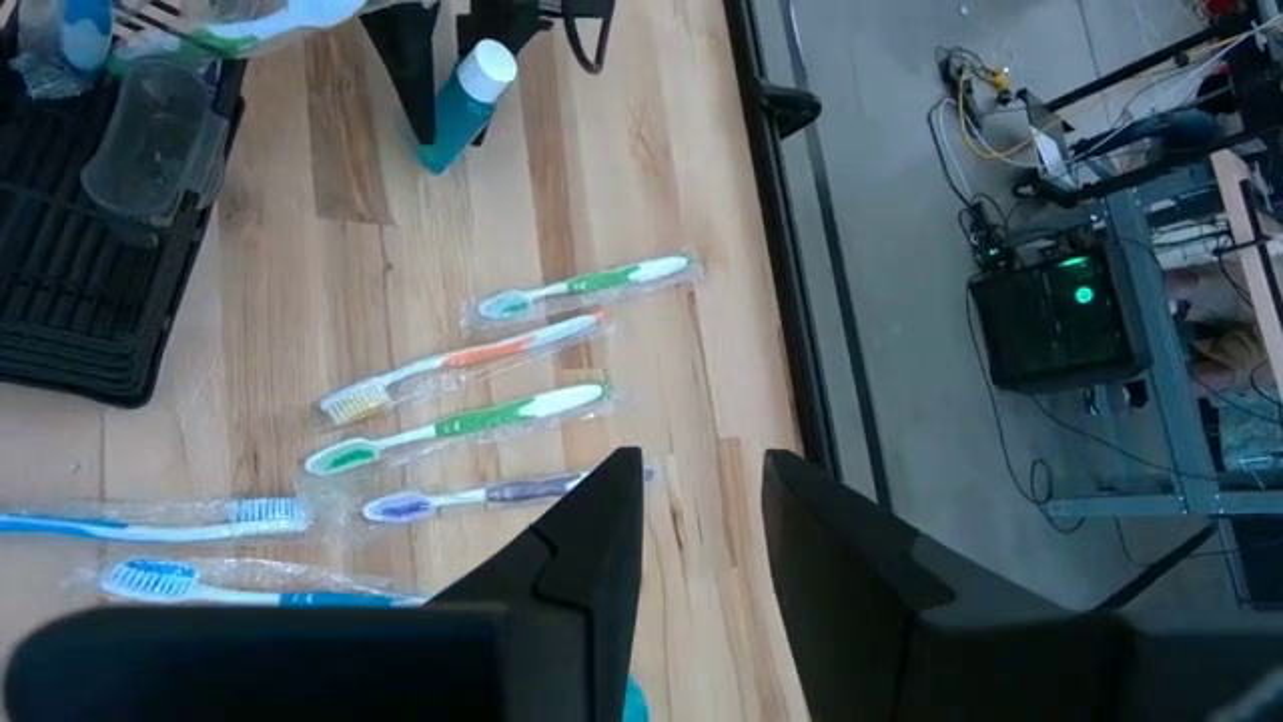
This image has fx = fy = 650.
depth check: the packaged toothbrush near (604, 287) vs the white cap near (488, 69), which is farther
The packaged toothbrush.
